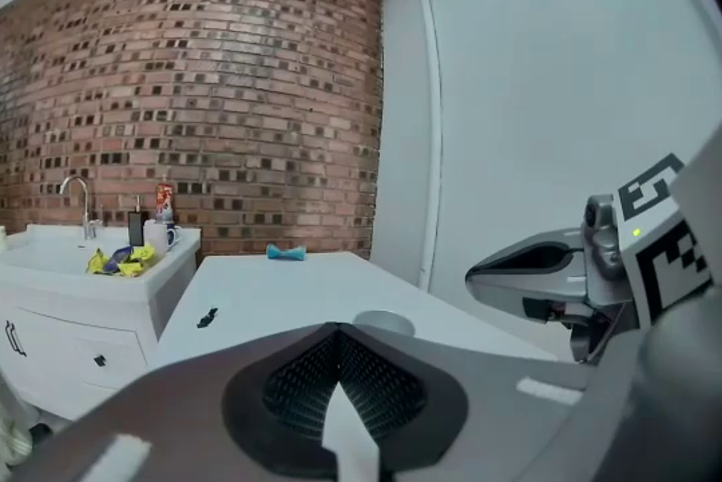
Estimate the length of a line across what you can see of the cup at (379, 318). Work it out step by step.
Physical size ≈ 7.2 cm
Edge pixels: (357, 314), (414, 326)
Apparent size = √((414 - 357)² + (326 - 314)²) = 58 px
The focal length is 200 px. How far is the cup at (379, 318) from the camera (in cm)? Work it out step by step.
Distance = focal length × physical size / apparent size = 200 × 7.2 / 58 = 24.8 cm
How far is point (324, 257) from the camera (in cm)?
78.6
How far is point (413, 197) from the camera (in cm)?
80.6
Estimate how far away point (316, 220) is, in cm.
95.2
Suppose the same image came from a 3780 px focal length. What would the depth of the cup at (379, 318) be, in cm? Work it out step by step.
Distance = focal length × physical size / apparent size = 3780 × 7.2 / 58 = 469.2 cm
